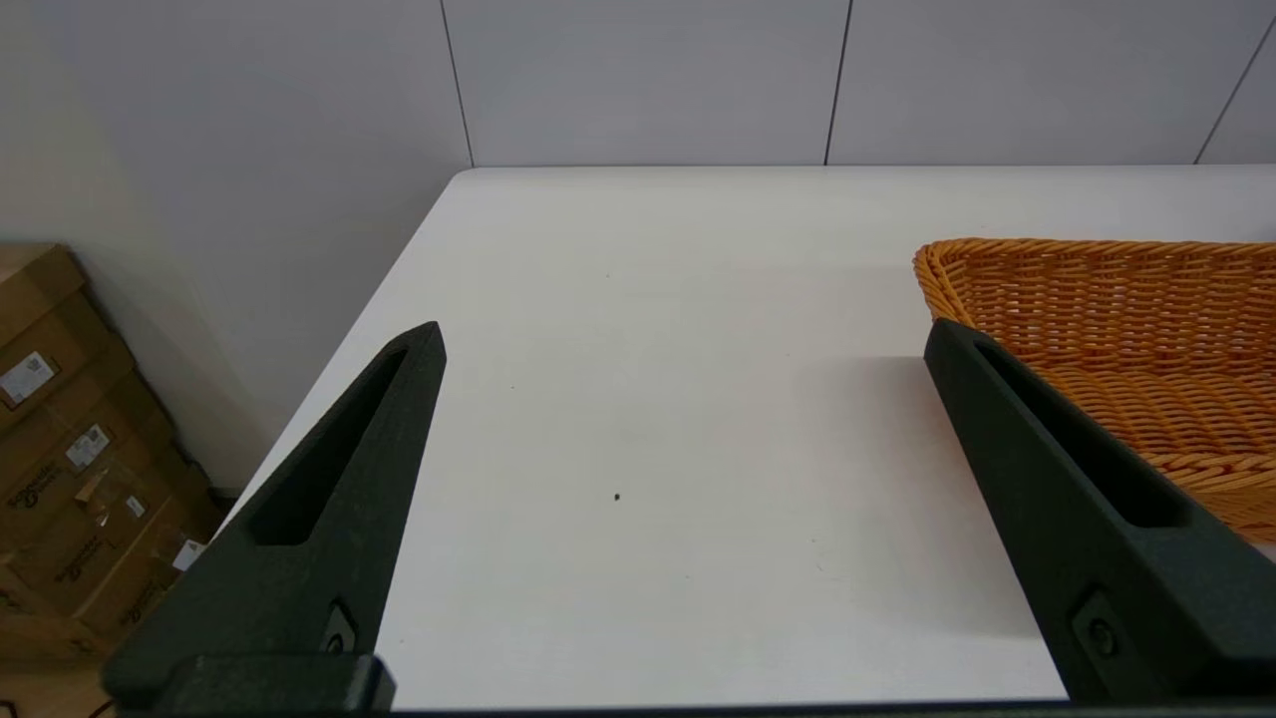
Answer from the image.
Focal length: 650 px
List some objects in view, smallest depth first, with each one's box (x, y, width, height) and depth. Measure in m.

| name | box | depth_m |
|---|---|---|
| brown wicker basket | [914, 238, 362, 303] | 0.422 |
| brown cardboard box | [0, 243, 84, 103] | 0.839 |
| brown cardboard box | [0, 293, 110, 140] | 0.860 |
| brown cardboard box | [0, 337, 134, 150] | 0.860 |
| brown cardboard box | [0, 373, 162, 174] | 0.865 |
| brown cardboard box | [0, 447, 185, 168] | 0.946 |
| brown cardboard box | [76, 500, 134, 144] | 1.054 |

